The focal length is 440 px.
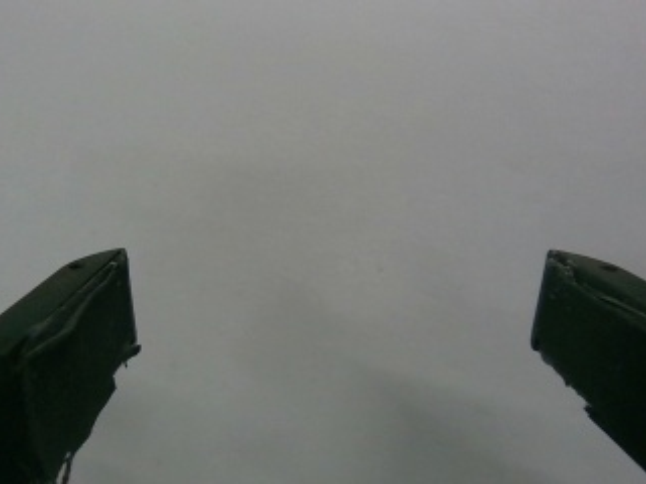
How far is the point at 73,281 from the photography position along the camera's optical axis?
7.4 centimetres

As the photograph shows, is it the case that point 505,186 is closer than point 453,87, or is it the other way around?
point 505,186

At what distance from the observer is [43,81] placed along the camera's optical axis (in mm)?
194

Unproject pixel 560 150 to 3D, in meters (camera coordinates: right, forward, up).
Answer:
(0.101, 0.194, 0.039)

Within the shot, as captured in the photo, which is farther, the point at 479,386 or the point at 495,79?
the point at 495,79

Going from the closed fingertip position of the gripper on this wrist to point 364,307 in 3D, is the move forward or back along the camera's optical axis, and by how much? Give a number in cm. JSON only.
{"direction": "forward", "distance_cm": 3.5}

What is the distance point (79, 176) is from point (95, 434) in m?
0.098

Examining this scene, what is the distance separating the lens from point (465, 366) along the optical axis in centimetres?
14.0

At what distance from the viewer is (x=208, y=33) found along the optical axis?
221 mm

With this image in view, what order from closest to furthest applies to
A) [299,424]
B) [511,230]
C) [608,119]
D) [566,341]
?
[566,341]
[299,424]
[511,230]
[608,119]

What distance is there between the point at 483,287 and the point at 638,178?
0.092 m

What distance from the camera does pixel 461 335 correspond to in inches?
5.72

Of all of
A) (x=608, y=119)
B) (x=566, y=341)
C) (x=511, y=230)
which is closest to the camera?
(x=566, y=341)

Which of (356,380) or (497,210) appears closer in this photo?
(356,380)

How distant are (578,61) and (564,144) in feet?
0.214

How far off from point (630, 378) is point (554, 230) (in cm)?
11.1

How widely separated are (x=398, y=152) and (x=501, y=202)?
0.149ft

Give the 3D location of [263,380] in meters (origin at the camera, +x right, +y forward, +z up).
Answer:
(-0.018, 0.132, -0.042)

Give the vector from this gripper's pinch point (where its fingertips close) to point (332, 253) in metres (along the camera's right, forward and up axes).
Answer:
(0.002, 0.045, 0.002)

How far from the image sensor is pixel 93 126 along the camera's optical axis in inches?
7.13

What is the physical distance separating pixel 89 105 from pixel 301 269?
0.405 feet

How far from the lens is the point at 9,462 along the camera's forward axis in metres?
0.057

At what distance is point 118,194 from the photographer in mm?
163

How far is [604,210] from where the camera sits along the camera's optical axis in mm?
179

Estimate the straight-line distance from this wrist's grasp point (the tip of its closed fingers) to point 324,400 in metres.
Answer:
0.044

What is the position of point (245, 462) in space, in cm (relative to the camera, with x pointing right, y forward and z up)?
(-2.2, 12.0, -6.1)

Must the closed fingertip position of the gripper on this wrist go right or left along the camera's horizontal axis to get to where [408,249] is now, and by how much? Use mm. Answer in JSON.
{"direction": "right", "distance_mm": 29}
